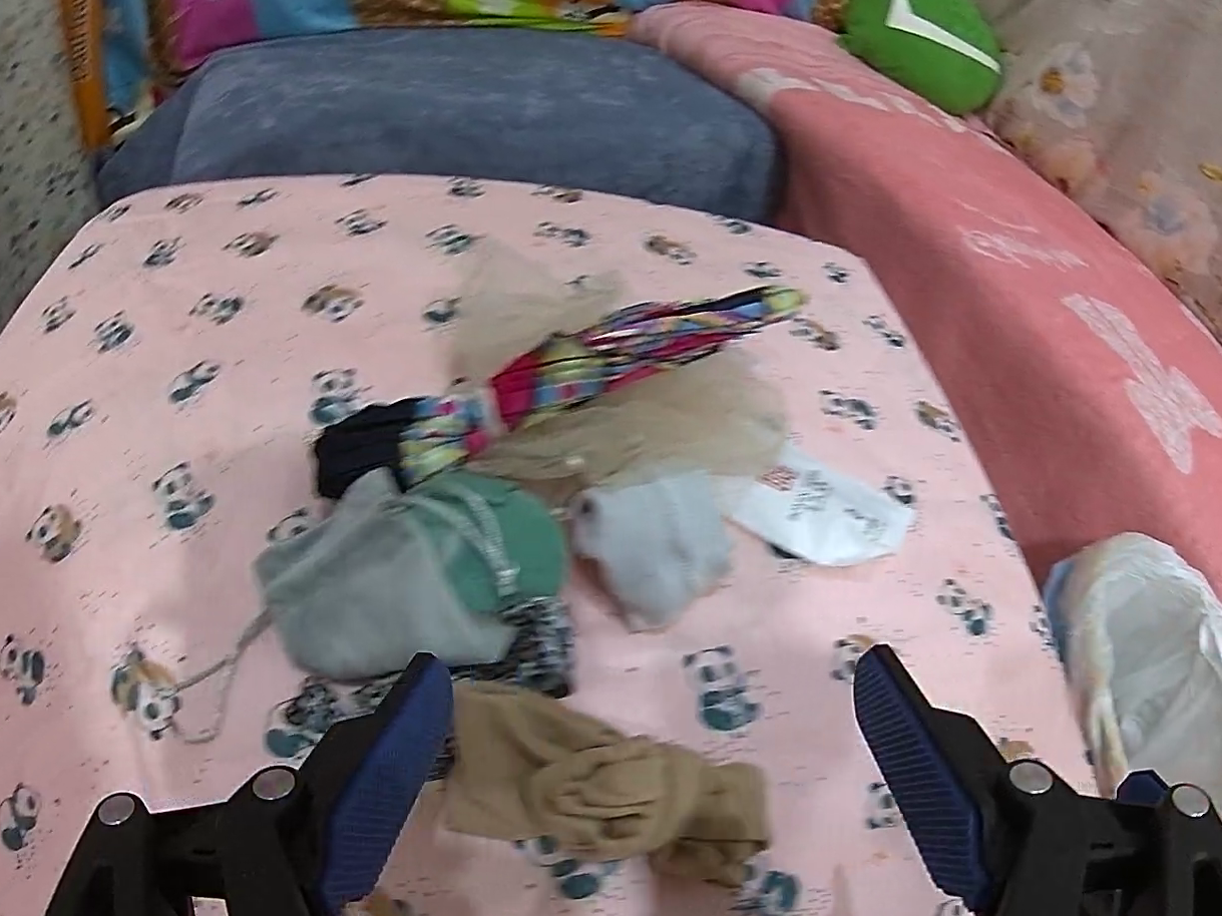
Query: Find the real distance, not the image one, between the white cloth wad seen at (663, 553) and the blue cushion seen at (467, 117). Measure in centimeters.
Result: 52.0 cm
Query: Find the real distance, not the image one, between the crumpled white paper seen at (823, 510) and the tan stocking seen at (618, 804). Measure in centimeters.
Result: 17.5 cm
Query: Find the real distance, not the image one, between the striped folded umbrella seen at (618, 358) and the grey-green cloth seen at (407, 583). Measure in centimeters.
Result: 11.1 cm
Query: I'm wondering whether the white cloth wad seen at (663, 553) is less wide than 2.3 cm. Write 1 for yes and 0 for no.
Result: 0
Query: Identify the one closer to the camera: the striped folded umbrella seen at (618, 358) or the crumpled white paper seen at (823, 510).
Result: The striped folded umbrella
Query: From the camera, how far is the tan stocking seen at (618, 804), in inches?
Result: 6.4 in
